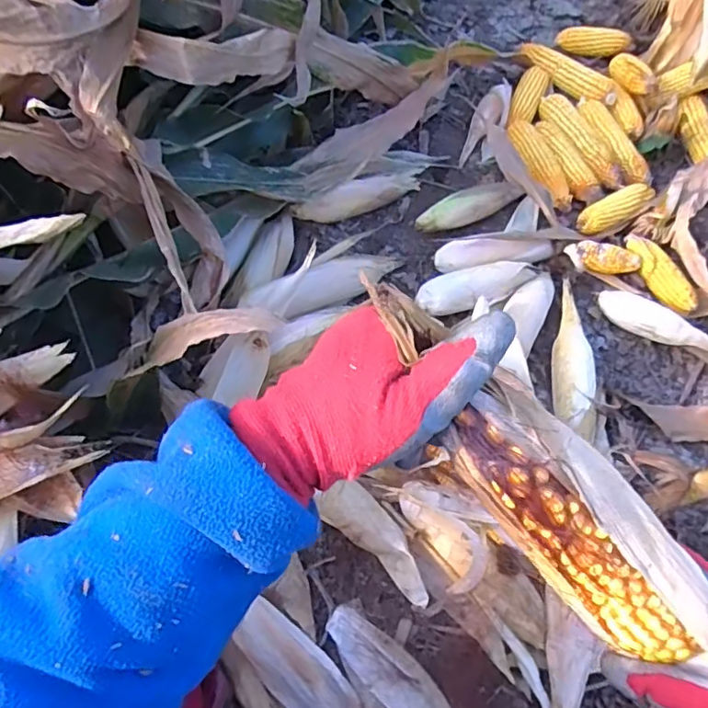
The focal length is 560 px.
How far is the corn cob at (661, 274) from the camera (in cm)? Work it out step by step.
Edge pixels: (628, 234), (691, 313)
True span ~ 17.6 cm
Apparent span = sqrt((691 - 628)**2 + (313 - 234)**2) = 101 px
Distance = focal length * true span / apparent span = 560 * 17.6 / 101 = 97.6 cm
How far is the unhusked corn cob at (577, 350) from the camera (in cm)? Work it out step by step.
Edge pixels: (568, 278), (572, 428)
True span ~ 22.9 cm
Apparent span = sqrt((572 - 568)**2 + (428 - 278)**2) = 150 px
Distance = focal length * true span / apparent span = 560 * 22.9 / 150 = 85.5 cm
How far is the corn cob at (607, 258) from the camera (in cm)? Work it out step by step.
Edge pixels: (564, 251), (641, 265)
True span ~ 13.6 cm
Apparent span = sqrt((641 - 564)**2 + (265 - 251)**2) = 78 px
Distance = focal length * true span / apparent span = 560 * 13.6 / 78 = 97.6 cm
